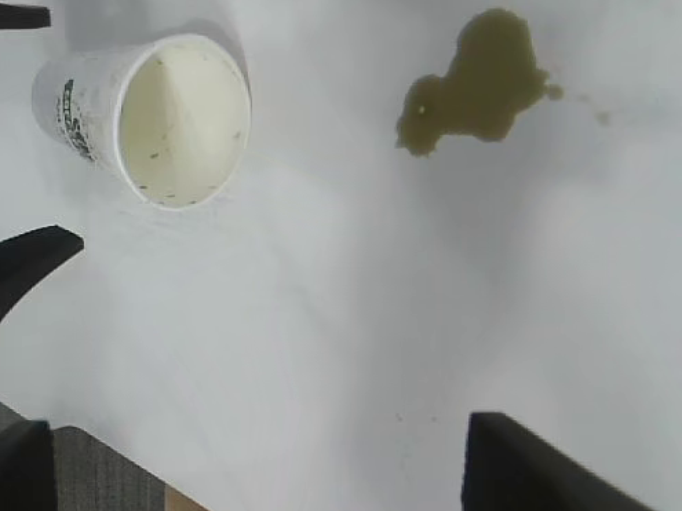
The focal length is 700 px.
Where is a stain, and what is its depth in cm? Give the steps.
Location: (493, 81)
Edge pixels: (396, 144), (532, 47)
Size in pixels = sqrt((532 - 396)^2 + (144 - 47)^2) = 167 px
Real size: about 6.8 cm
Depth = focal length * real size / size in pixels = 700 * 6.8 / 167 = 28.5 cm
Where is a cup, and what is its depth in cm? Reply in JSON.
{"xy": [156, 110], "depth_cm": 41.4}
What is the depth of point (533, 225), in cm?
29.5
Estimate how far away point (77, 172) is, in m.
0.480
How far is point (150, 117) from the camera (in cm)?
41.4
